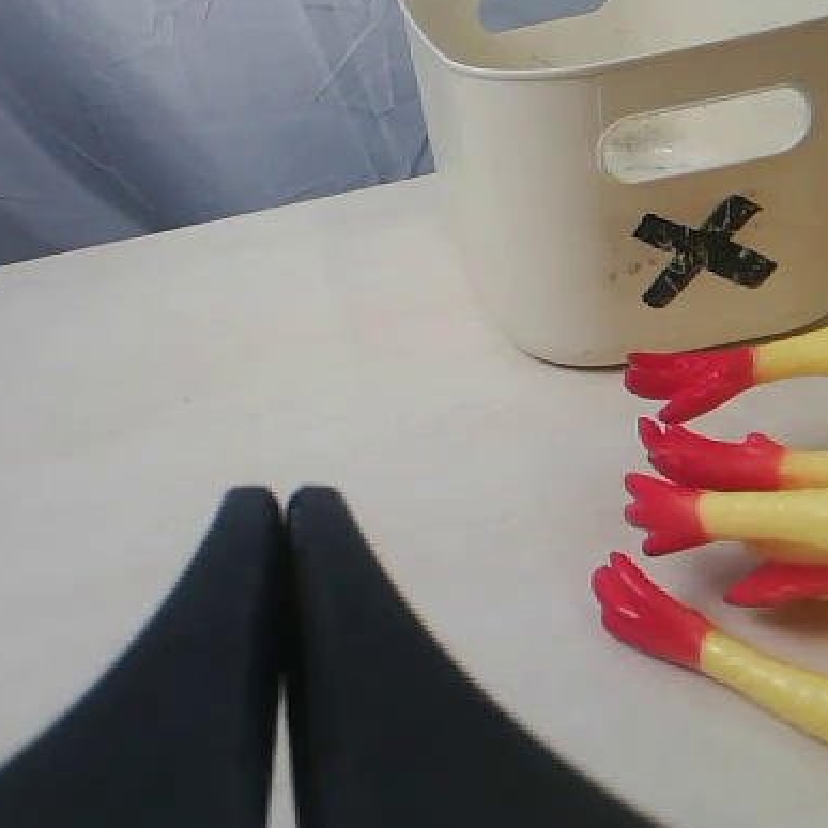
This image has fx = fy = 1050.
Q1. Sideways move to line up with the red feet at 694,381, please. Answer in a sentence.
A1. My estimate is 132 mm right.

Q2. If the gripper moves 100 mm in the direction it points, is it still short of the red feet at 694,381, or not?
A2. Yes

